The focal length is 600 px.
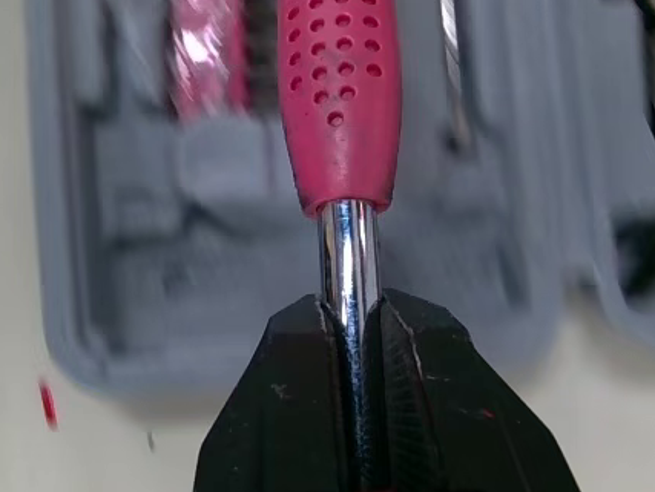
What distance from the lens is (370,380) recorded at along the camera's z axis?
8.8 cm

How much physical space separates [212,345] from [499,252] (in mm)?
70

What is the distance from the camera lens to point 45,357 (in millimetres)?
159

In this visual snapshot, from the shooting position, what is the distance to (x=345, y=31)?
10.5 cm

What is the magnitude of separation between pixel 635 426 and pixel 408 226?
0.249 ft

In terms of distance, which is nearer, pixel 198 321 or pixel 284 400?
pixel 284 400

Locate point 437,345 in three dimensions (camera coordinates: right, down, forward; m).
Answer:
(0.013, 0.012, 0.074)

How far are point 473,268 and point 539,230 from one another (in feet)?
0.057

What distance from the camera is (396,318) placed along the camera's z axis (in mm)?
84

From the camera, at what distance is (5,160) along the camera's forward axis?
0.163m

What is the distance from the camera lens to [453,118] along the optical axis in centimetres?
14.5

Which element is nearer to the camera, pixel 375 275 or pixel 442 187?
pixel 375 275

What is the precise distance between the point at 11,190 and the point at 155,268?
51mm

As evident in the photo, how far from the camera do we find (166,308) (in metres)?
0.147

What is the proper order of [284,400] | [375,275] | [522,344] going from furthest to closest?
[522,344] → [375,275] → [284,400]

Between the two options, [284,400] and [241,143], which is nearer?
[284,400]

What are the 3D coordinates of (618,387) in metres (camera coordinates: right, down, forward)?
(0.072, 0.035, 0.152)

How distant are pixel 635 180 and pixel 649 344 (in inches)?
1.58

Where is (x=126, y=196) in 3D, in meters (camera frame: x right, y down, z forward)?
(-0.050, -0.012, 0.148)

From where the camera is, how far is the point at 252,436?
0.064m

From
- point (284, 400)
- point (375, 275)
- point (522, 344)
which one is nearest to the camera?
point (284, 400)

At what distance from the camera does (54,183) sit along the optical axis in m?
0.147
